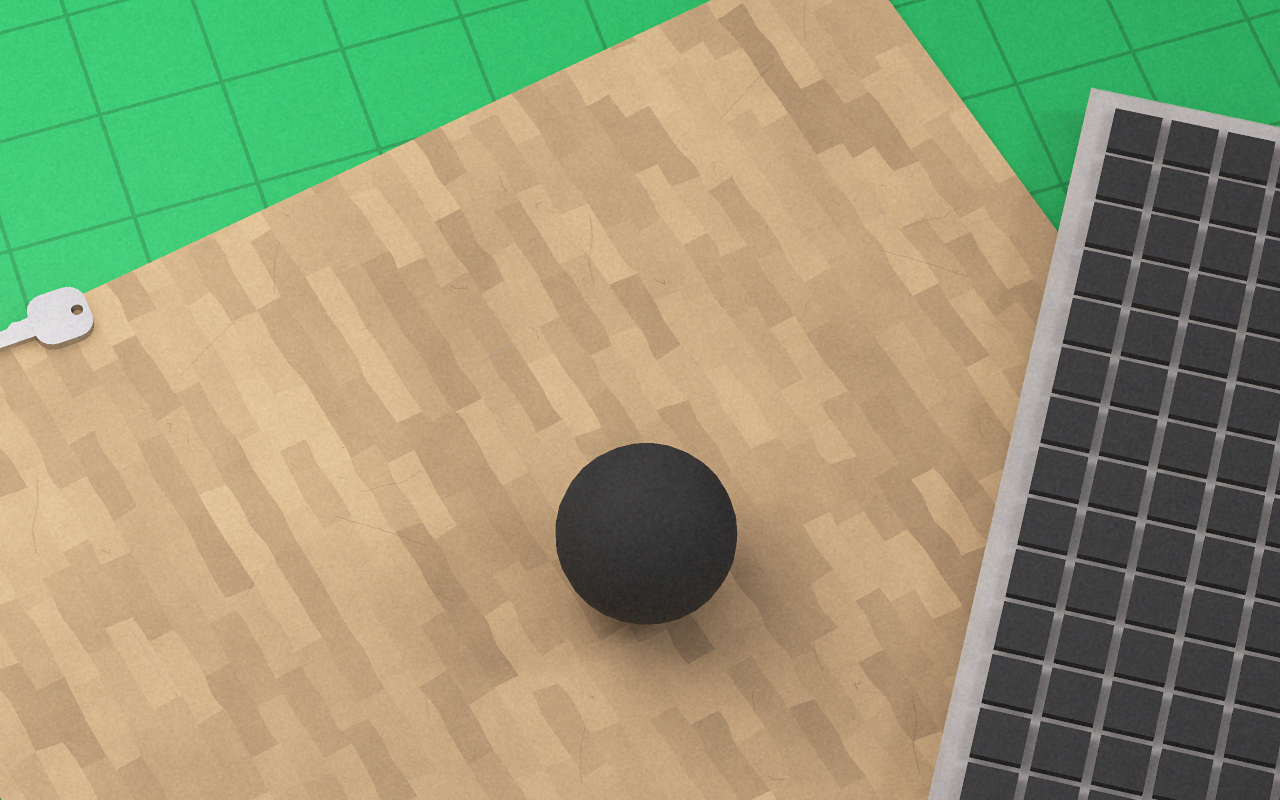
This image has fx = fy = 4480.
### What's the minimum gripper opening that fits around the ball? Use centimeters.
6

### Can you estimate how far the ball at pixel (x=646, y=533) is from the key at pixel (x=51, y=321)? Use centimeters.
22

